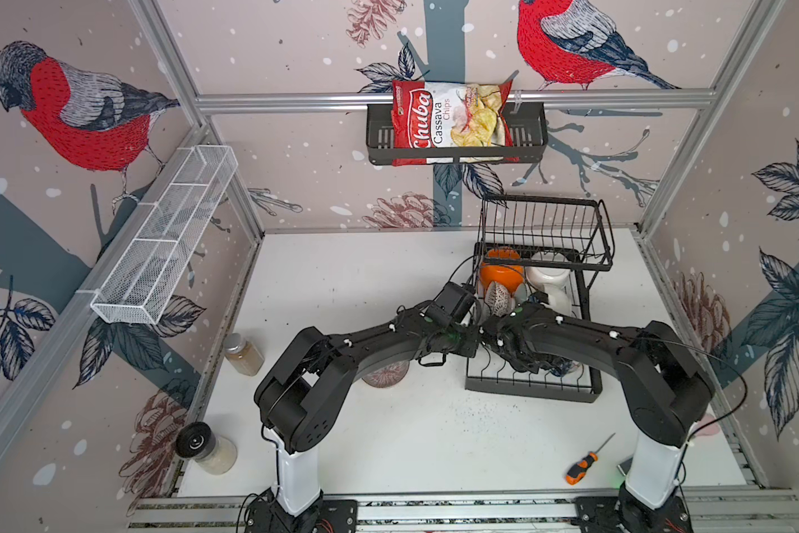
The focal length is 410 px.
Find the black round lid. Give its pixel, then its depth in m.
(195, 432), 0.742 m
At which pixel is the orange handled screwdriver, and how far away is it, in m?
(578, 472), 0.790 m
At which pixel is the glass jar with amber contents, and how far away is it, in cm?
(241, 354), 88.2 cm
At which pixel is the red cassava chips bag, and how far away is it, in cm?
(424, 113), 88.2 cm
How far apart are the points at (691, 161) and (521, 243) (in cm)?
47.7
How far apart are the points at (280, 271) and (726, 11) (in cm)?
121.0
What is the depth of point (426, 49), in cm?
89.8
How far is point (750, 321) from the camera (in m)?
0.86
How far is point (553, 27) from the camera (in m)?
0.86
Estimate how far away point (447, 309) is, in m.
0.73
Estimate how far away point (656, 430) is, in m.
0.50
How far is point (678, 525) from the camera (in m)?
0.74
